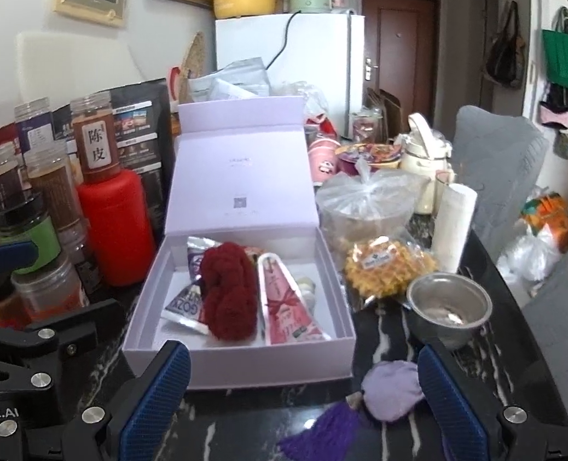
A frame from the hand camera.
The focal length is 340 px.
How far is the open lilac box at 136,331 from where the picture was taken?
31.6 centimeters
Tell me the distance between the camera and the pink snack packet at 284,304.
35.9 centimeters
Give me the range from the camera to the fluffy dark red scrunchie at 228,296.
33.4 centimeters
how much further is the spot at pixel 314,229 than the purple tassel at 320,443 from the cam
23.8 centimeters
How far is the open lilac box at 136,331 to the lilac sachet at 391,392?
25.7 centimeters
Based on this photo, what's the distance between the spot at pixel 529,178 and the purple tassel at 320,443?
64.0 centimeters
